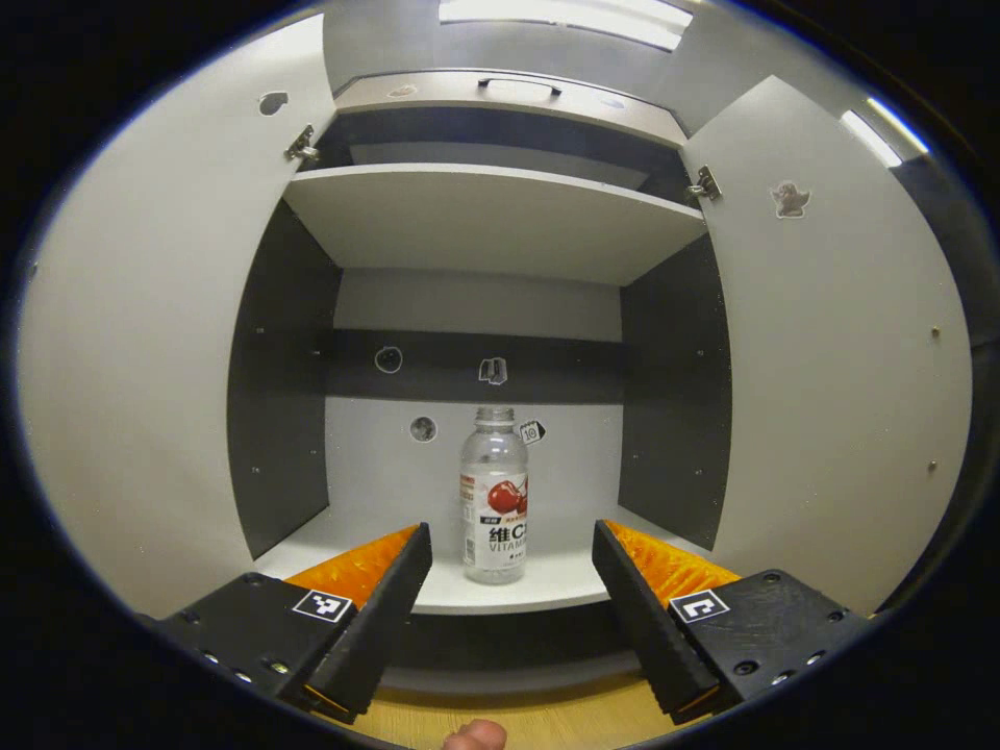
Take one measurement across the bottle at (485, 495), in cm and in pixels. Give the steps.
True size ~ 5.6 cm
Edge pixels: (460, 495), (526, 495)
Size in pixels = 526 - 460 = 66 px
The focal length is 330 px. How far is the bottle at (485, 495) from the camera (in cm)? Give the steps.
Distance = focal length * true size / size in pixels = 330 * 5.6 / 66 = 28.0 cm
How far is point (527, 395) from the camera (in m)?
0.507
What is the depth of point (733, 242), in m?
0.266
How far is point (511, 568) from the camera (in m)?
0.268
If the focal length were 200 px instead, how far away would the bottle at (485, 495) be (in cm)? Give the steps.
Distance = focal length * true size / size in pixels = 200 * 5.6 / 66 = 17.0 cm
